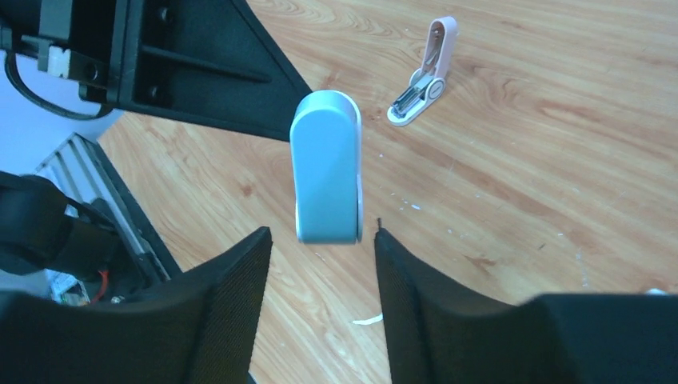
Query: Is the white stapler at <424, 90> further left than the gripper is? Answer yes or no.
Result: no
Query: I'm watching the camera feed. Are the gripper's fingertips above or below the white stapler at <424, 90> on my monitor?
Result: below
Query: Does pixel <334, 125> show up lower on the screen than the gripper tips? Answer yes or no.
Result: no
